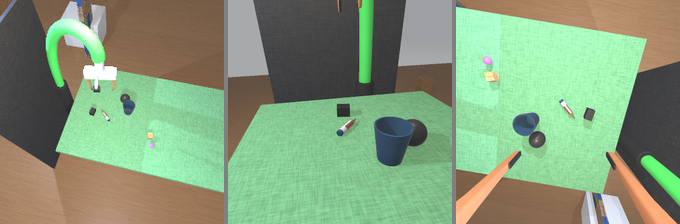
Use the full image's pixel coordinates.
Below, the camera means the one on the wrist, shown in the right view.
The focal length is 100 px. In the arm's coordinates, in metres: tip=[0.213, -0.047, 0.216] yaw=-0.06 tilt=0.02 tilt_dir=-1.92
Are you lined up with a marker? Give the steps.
Marker: at (566, 108)
Spot straight below the gripper: (569, 110)
Error right in the picture ≈ -0.009 m
Error up in the picture ≈ 0.011 m
Picture right, in the arm's axes = (cos(yaw), sin(yaw)) = (cos(-0.06), sin(-0.06)) = (0.998, -0.060)
Picture up, in the arm's axes = (-sin(yaw), cos(yaw)) = (0.060, 0.998)
Move = error right × picture right + error up × picture up = -0.009 × (0.998, -0.060) + 0.011 × (0.060, 0.998) = (-0.008, 0.012) m
New position = tip + move = (0.213, -0.047) + (-0.008, 0.012) = (0.205, -0.035) m
Distance to move = √((-0.008)² + 0.012²) = 0.014 m
Lined up (within 0.02 m)? 0.014 < 0.02, so yes
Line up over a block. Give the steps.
Block: at (589, 114)
Spot straight below the gripper: (569, 110)
Error right in the picture ≈ 0.078 m
Error up in the picture ≈ -0.010 m
Picture right, in the arm's axes = (cos(yaw), sin(yaw)) = (cos(-0.06), sin(-0.06)) = (0.998, -0.060)
Picture up, in the arm's axes = (-sin(yaw), cos(yaw)) = (0.060, 0.998)
Move = error right × picture right + error up × picture up = 0.078 × (0.998, -0.060) + (-0.010) × (0.060, 0.998) = (0.077, -0.015) m
New position = tip + move = (0.213, -0.047) + (0.077, -0.015) = (0.290, -0.062) m
Distance to move = √(0.077² + (-0.015)²) = 0.078 m
Already lined up (within 0.02 m)? 0.078 ≥ 0.02, so no
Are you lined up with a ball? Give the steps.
Ball: at (536, 139)
Spot straight below the gripper: (569, 110)
Error right in the picture ≈ -0.119 m
Error up in the picture ≈ -0.101 m
Picture right, in the arm's axes = (cos(yaw), sin(yaw)) = (cos(-0.06), sin(-0.06)) = (0.998, -0.060)
Picture up, in the arm's axes = (-sin(yaw), cos(yaw)) = (0.060, 0.998)
Move = error right × picture right + error up × picture up = -0.119 × (0.998, -0.060) + (-0.101) × (0.060, 0.998) = (-0.125, -0.094) m
New position = tip + move = (0.213, -0.047) + (-0.125, -0.094) = (0.088, -0.141) m
Distance to move = √((-0.125)² + (-0.094)²) = 0.156 m
Lined up (within 0.02 m)? 0.156 ≥ 0.02, so no
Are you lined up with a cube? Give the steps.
Cube: at (491, 77)
Spot straight below the gripper: (569, 110)
Error right in the picture ≈ -0.281 m
Error up in the picture ≈ 0.130 m
Picture right, in the arm's axes = (cos(yaw), sin(yaw)) = (cos(-0.06), sin(-0.06)) = (0.998, -0.060)
Picture up, in the arm's axes = (-sin(yaw), cos(yaw)) = (0.060, 0.998)
Move = error right × picture right + error up × picture up = -0.281 × (0.998, -0.060) + 0.130 × (0.060, 0.998) = (-0.273, 0.147) m
New position = tip + move = (0.213, -0.047) + (-0.273, 0.147) = (-0.060, 0.100) m
Distance to move = √((-0.273)² + 0.147²) = 0.310 m
Lined up (within 0.02 m)? 0.310 ≥ 0.02, so no
